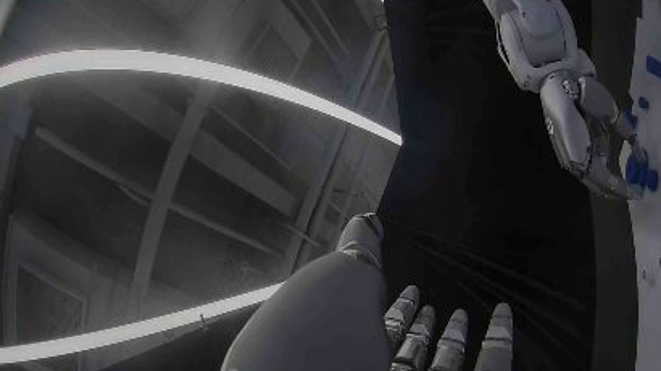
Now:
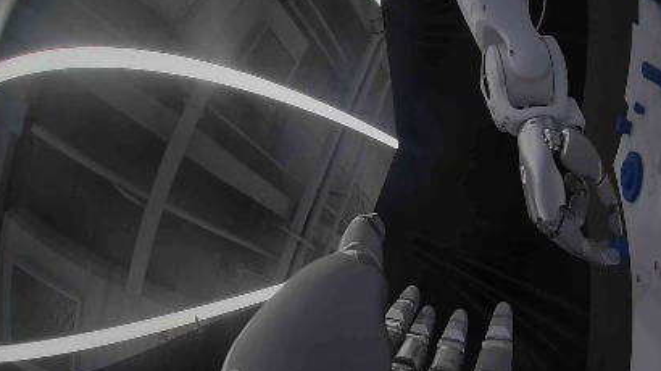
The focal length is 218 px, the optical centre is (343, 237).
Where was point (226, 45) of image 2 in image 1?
[229, 45]
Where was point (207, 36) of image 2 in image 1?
[209, 36]
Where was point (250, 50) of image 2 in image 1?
[253, 49]
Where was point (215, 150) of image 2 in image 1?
[219, 149]
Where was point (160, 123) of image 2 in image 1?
[164, 123]
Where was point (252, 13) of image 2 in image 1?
[254, 12]
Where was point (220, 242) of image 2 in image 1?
[224, 241]
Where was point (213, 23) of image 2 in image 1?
[215, 23]
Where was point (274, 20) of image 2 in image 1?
[277, 18]
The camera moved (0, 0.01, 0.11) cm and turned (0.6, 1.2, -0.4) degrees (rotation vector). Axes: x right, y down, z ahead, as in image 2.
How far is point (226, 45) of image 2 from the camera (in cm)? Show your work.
In image 1: (229, 45)
Lens distortion: too large to triangulate
Depth ≈ 171.3 cm
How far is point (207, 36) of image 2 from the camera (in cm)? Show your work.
In image 1: (209, 36)
Lens distortion: too large to triangulate
Depth ≈ 155.4 cm
